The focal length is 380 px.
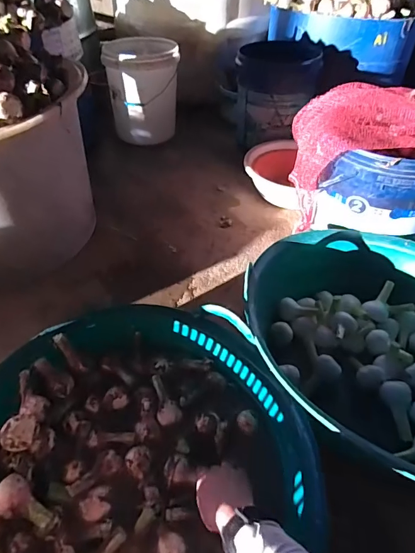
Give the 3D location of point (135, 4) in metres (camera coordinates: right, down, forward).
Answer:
(-0.319, -1.200, 1.553)

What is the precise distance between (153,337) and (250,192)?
0.726 metres

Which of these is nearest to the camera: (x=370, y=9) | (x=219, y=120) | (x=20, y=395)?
(x=20, y=395)

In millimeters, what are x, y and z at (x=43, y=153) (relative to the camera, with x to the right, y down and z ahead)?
(-416, -312, 912)

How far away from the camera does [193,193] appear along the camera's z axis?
1.336 m

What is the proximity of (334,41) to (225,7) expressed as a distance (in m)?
0.488

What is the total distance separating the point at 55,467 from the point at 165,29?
5.536 feet

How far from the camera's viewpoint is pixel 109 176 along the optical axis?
1.474 metres

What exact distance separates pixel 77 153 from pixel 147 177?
49.0 centimetres

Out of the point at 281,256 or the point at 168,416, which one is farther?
the point at 281,256

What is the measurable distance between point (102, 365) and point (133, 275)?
371 millimetres

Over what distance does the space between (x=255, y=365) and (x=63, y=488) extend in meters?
0.352

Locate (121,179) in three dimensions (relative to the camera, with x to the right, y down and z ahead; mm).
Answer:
(-342, -383, 1452)

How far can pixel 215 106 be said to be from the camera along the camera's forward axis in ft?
5.696

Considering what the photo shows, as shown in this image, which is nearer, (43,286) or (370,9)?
(43,286)

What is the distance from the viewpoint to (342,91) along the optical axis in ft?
3.161

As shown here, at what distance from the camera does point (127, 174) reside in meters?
1.497

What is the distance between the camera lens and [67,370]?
26.96 inches

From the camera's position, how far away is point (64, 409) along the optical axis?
0.653 metres

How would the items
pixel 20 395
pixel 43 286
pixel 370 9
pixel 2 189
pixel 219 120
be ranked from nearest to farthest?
pixel 20 395 < pixel 2 189 < pixel 43 286 < pixel 370 9 < pixel 219 120

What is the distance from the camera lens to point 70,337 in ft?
2.341

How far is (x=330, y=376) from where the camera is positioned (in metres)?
0.799
